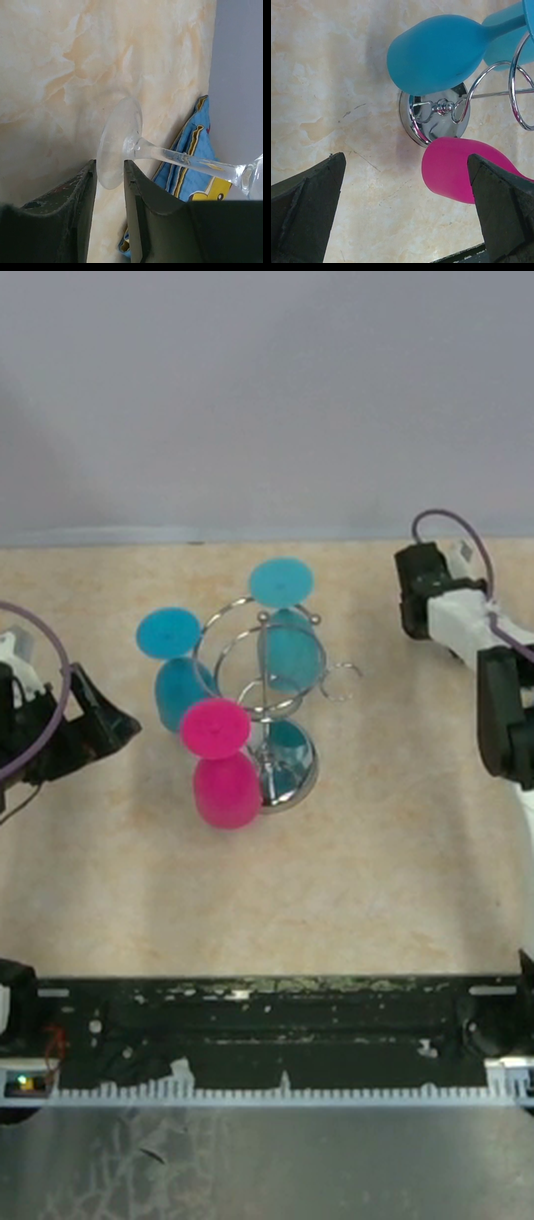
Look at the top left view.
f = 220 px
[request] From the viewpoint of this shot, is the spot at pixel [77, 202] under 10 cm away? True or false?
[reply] true
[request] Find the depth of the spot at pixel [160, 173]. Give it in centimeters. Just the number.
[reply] 22.5
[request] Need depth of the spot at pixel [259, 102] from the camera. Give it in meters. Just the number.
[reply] 0.325
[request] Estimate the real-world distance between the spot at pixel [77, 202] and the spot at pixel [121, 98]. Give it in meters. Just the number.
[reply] 0.096
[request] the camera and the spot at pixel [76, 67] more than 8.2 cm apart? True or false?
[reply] true
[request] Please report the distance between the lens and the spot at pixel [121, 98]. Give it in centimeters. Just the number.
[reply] 16.0
